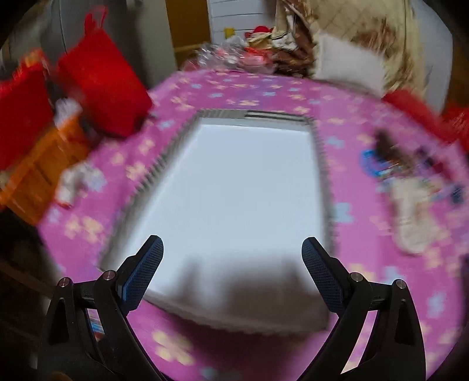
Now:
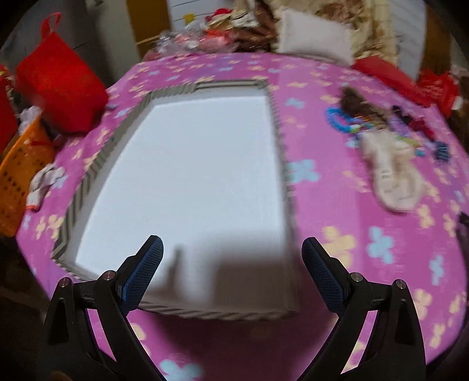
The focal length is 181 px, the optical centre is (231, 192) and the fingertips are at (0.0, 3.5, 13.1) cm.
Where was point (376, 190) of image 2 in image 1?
[398, 233]
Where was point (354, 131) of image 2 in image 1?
[384, 176]
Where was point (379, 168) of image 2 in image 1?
[402, 214]
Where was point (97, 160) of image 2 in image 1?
[148, 175]
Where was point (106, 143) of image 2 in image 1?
[157, 157]
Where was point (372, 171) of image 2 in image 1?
[396, 217]
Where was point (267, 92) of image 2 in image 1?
[314, 131]
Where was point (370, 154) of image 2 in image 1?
[396, 200]
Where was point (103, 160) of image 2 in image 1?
[154, 175]
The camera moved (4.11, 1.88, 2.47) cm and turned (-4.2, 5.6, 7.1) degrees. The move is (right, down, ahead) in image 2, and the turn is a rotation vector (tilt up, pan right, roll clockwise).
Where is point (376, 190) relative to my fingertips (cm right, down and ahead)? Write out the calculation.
Same point in image 1: (398, 233)
Lens distortion: too large to triangulate
Depth by eye: about 15.7 cm
Right of the camera: about 16.4 cm
Down from the camera: about -0.2 cm
Offset = (right, down, depth) - fingertips = (16.4, -0.2, 15.7) - (0.0, 3.5, 13.1) = (16.4, -3.7, 2.6) cm
If I closed now, would that point be between the fingertips? no
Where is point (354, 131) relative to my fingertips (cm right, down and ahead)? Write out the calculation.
Same point in image 1: (384, 176)
Lens distortion: too large to triangulate
Depth by eye: about 21.2 cm
Right of the camera: about 18.1 cm
Down from the camera: about -8.9 cm
Offset = (right, down, depth) - fingertips = (18.1, -8.9, 21.2) - (0.0, 3.5, 13.1) = (18.1, -12.4, 8.1) cm
If I closed now, would that point be between the fingertips? no
